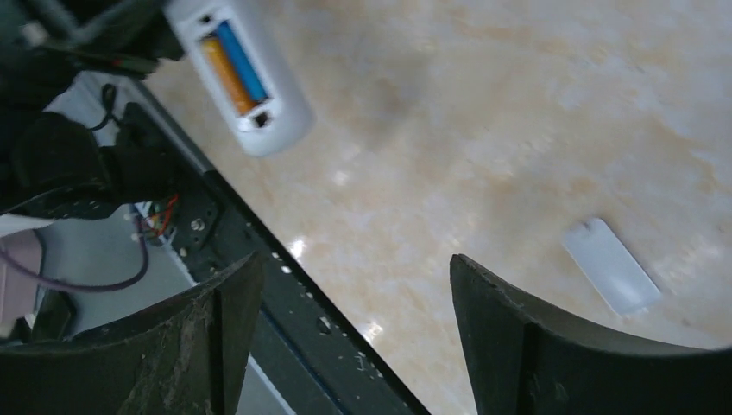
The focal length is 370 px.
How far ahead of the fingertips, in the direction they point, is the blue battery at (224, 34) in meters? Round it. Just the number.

0.11

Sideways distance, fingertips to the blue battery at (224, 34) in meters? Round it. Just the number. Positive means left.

0.07

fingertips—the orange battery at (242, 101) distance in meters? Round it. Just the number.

0.11

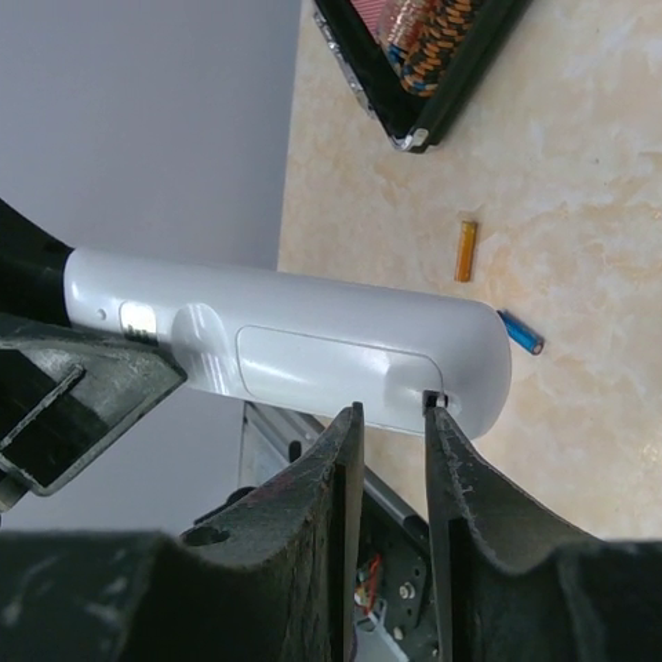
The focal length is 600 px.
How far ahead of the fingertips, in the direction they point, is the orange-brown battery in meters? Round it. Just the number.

0.25

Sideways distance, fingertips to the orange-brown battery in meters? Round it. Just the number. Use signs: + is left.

-0.05

